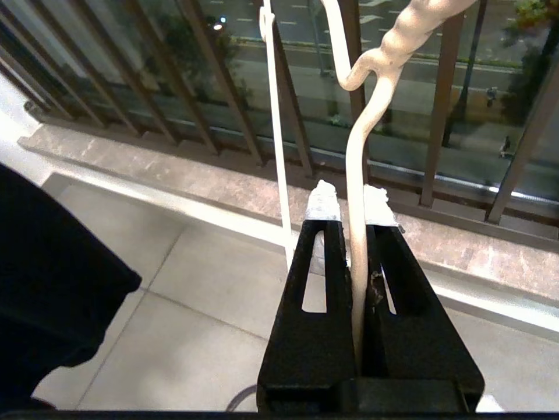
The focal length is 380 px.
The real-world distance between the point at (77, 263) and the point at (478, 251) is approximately 69.8 centimetres.
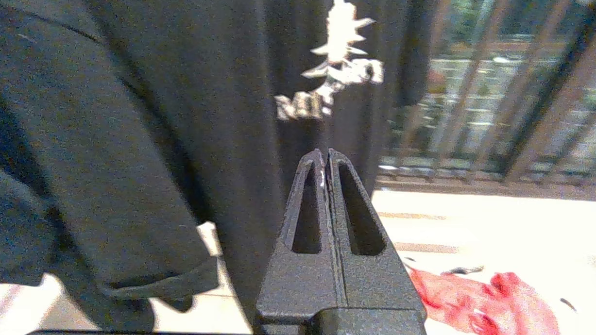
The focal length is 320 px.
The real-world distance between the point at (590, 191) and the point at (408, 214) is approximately 63.5 centimetres.
